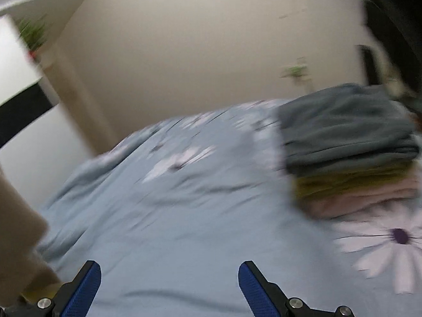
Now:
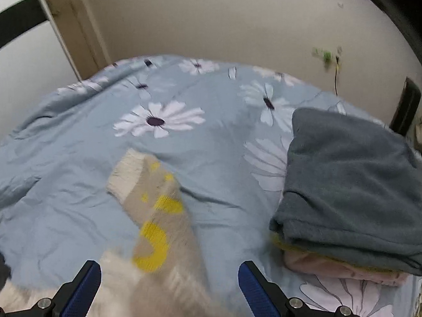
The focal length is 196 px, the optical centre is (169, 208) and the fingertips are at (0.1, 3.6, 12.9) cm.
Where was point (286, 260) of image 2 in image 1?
[314, 213]
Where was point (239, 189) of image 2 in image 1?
[257, 175]
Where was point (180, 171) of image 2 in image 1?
[210, 179]
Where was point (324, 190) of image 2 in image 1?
[307, 134]
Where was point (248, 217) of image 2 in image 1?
[271, 186]
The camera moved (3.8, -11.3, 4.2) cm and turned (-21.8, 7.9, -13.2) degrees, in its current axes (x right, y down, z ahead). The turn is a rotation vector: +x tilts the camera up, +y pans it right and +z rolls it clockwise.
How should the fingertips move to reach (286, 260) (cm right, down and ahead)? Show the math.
Match in image 1: (314, 213)
Lens distortion: significant, but it mostly cancels in the depth
Corrected for the turn = (314, 213) rotated by (21.8, -7.9, 13.2) degrees = (283, 168)
Shift in y = 168 − 260 = -92 px
Pixels from centre = 168 − 208 = -40 px
Depth = (focal length × move down − pixels from centre × move ahead) ÷ shift = (196 × (-11.3) − (-40) × 4.2) ÷ (-92) = (-2214.8 − (-168)) ÷ (-92) = -2046.8 ÷ (-92) = 22.2 cm
Right of the camera ≈ 15.8 cm
Down from the camera ≈ 7.0 cm
From the fingertips = (right, down, depth) − fingertips = (15.8, 7.0, 22.2) − (0.1, 3.6, 12.9) = (15.7, 3.4, 9.3) cm
Between the fingers? no
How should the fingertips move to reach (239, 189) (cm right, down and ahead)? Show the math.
Match in image 1: (257, 175)
Lens distortion: small
Corrected for the turn = (257, 175) rotated by (21.8, -7.9, 13.2) degrees = (249, 115)
Shift in y = 115 − 189 = -74 px
Pixels from centre = 115 − 208 = -93 px
Depth = (focal length × move down − pixels from centre × move ahead) ÷ shift = (196 × (-11.3) − (-93) × 4.2) ÷ (-74) = (-2214.8 − (-390.6)) ÷ (-74) = -1824.2 ÷ (-74) = 24.7 cm
Right of the camera ≈ 9.2 cm
Down from the camera ≈ -2.6 cm
From the fingertips = (right, down, depth) − fingertips = (9.2, -2.6, 24.7) − (0.1, 3.6, 12.9) = (9.1, -6.2, 11.8) cm
Between the fingers? no
